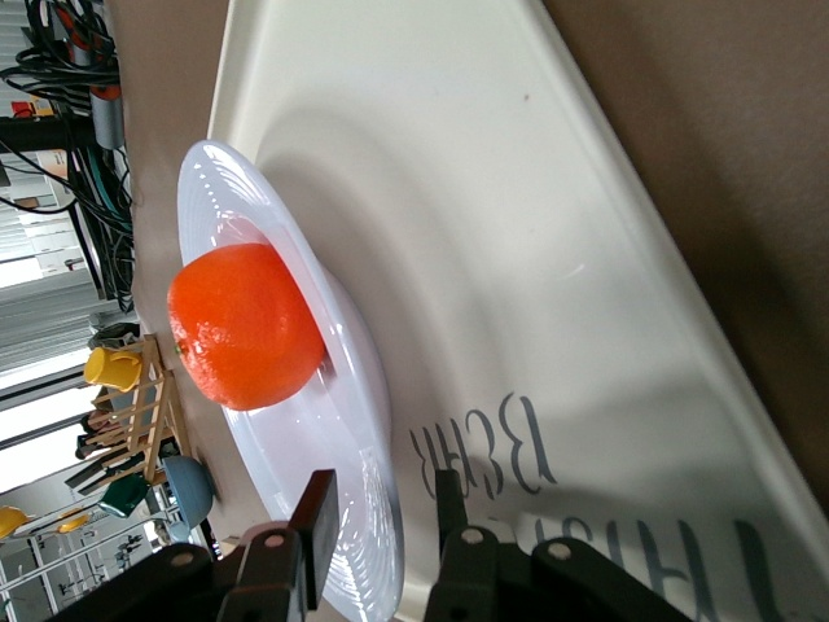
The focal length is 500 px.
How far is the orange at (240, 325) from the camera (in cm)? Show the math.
True span: about 7.1 cm
Edge pixels: (205, 254), (278, 400)
Span in pixels = sqrt((278 - 205)^2 + (400 - 254)^2) = 163 px
Distance = focal length * true span / span in pixels = 500 * 7.1 / 163 = 21.8 cm
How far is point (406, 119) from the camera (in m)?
0.148
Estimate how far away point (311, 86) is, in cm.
18.6
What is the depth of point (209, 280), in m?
0.207
